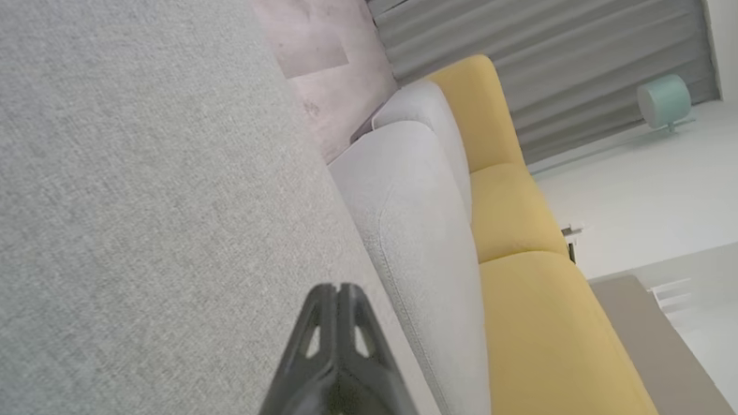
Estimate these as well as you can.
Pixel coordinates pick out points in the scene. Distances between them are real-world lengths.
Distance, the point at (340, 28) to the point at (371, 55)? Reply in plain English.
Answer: The distance separating the point at (340, 28) and the point at (371, 55) is roughly 55cm.
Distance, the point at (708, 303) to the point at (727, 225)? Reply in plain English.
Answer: The distance separating the point at (708, 303) and the point at (727, 225) is roughly 33cm.
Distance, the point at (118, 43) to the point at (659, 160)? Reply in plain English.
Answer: The distance separating the point at (118, 43) and the point at (659, 160) is roughly 313cm.
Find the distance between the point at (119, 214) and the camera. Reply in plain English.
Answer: From where the picture was taken, the point at (119, 214) is about 15cm away.
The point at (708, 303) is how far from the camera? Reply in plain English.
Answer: The distance between the lens and the point at (708, 303) is 185cm.
